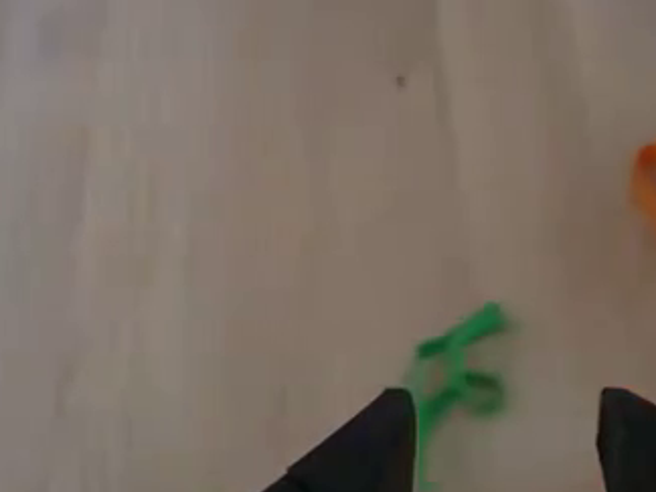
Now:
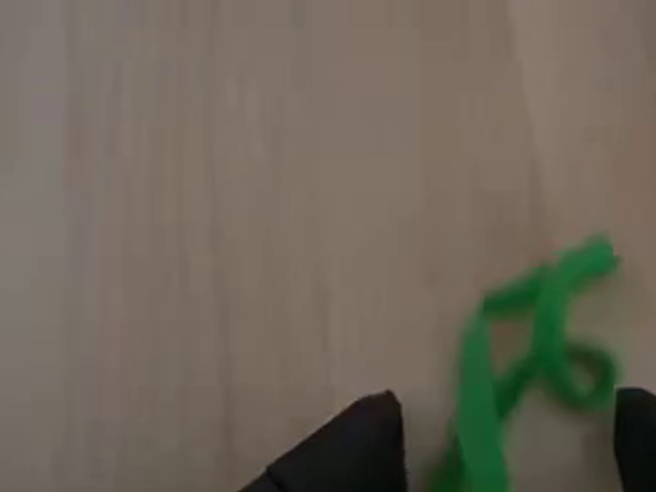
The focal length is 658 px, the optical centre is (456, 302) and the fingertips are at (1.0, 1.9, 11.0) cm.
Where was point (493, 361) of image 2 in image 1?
[425, 388]
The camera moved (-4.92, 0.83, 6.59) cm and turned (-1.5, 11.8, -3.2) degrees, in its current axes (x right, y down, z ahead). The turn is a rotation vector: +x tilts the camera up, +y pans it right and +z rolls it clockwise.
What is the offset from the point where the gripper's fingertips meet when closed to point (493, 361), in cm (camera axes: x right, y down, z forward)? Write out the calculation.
Match in image 1: (425, 388)
Lens distortion: small
With the camera's turn undone = (425, 388) rotated by (1.5, -11.8, 3.2) degrees = (282, 367)
Shift in x = 282 − 493 = -211 px
Pixels from centre = 282 − 456 = -174 px
Depth = (focal length × move right − pixels from centre × move ahead) / shift = (658 × (-4.92) − (-174) × 6.59) / (-211) = (-3237.36 − (-1146.66)) / (-211) = -2090.7 / (-211) = 9.9 cm
Right of the camera = (x − centre x) × depth / focal length = (493 − 456) × 9.9 / 658 = 0.6 cm
Down from the camera = (y − centre y) × depth / focal length = (361 − 302) × 9.9 / 658 = 0.9 cm
Offset = (right, down, depth) − fingertips = (0.6, 0.9, 9.9) − (1.0, 1.9, 11.0) = (-0.4, -1.0, -1.1) cm
Between the fingers? maybe
